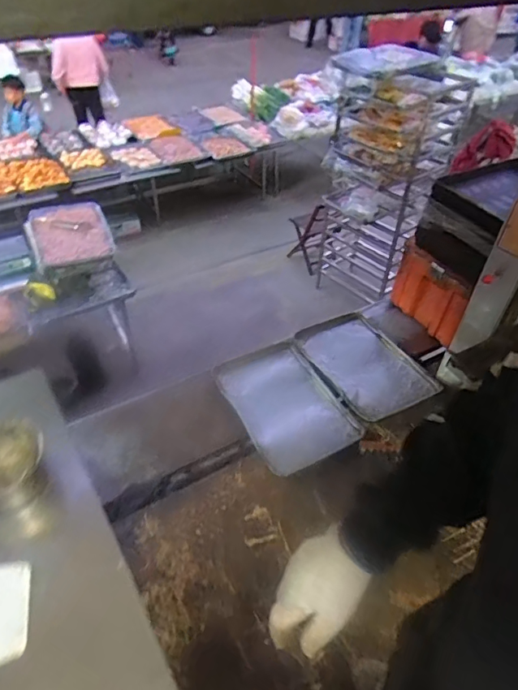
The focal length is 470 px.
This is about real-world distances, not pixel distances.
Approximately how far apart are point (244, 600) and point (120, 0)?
1.353m

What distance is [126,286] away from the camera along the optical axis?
2.497 m

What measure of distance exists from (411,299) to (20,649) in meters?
1.872

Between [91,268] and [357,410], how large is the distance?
1.496 m

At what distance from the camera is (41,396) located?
34.74 inches

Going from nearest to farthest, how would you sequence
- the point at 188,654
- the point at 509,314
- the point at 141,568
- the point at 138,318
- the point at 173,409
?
the point at 188,654, the point at 141,568, the point at 509,314, the point at 173,409, the point at 138,318

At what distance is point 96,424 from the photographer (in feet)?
5.750

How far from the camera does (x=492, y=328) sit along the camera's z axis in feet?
5.507

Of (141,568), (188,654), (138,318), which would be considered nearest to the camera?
(188,654)

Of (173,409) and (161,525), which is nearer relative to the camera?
(161,525)

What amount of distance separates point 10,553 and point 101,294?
1.907 meters

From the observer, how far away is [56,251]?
2257 mm

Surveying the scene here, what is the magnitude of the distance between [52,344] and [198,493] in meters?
1.512

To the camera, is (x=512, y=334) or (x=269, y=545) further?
(x=512, y=334)

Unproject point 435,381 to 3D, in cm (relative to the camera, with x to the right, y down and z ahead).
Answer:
(70.6, 14.8, 189.7)

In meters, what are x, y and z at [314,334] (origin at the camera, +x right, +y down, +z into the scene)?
(0.238, -0.047, 2.030)

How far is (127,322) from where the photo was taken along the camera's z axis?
2.763m

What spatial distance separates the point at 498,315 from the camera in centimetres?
164.2

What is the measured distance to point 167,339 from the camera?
2790 mm

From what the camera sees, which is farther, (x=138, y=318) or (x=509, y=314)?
(x=138, y=318)

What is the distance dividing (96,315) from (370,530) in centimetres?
244.6

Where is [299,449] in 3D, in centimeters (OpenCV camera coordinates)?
(14.3, 37.2, 169.0)

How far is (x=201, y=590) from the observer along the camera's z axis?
1314 mm
